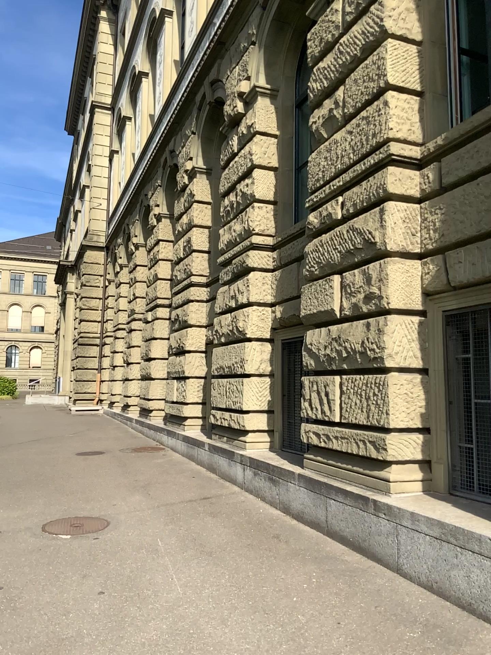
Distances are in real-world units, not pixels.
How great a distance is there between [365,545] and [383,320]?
6.19 ft

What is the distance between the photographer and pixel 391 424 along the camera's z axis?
15.5 ft

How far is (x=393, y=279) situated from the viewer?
16.0ft

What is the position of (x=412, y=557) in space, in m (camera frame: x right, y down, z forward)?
(1.21, 1.72, 3.97)

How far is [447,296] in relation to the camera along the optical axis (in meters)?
4.58

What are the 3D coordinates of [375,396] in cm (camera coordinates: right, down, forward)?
(116, 67, 481)

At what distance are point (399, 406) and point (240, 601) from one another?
207 cm

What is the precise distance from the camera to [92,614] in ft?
11.2

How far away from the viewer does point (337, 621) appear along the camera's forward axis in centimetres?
349

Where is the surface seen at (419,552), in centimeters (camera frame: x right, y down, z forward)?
(125, 166, 392)

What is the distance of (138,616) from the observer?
3.43m

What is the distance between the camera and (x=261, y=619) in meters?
3.43

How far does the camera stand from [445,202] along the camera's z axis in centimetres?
454

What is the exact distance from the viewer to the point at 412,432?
15.3 ft
